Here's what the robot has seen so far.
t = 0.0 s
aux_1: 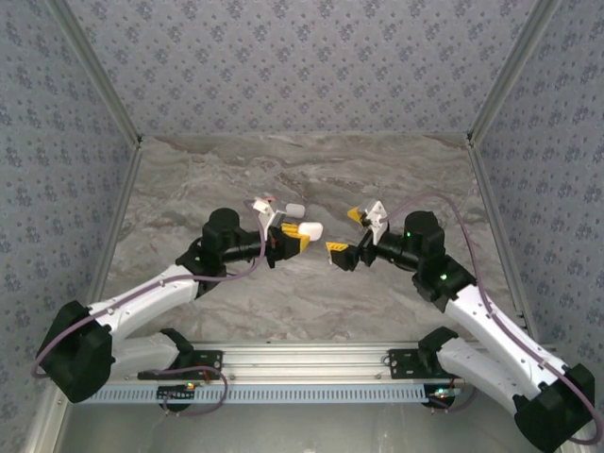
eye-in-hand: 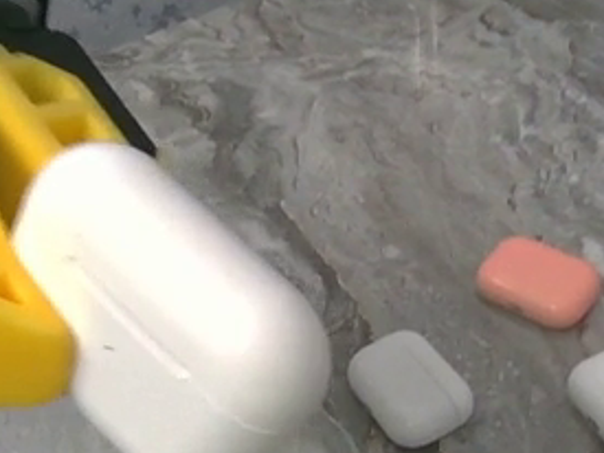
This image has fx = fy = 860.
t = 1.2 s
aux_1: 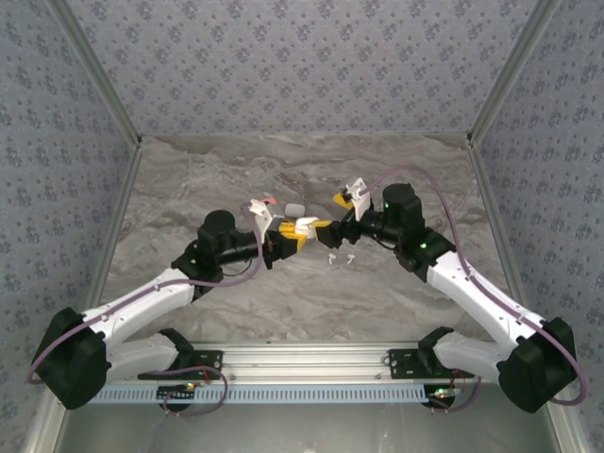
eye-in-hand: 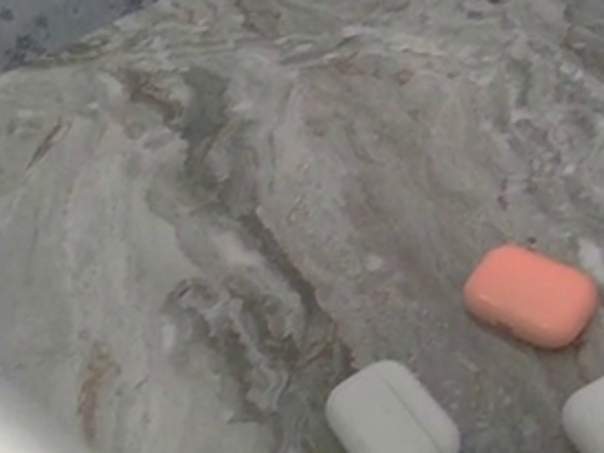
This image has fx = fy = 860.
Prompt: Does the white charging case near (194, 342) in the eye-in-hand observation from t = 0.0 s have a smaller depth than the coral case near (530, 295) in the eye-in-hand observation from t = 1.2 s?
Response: Yes.

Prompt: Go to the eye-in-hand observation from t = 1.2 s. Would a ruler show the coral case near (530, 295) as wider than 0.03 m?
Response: Yes.

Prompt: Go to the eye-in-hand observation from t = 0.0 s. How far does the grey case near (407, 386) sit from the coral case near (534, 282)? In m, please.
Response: 0.094

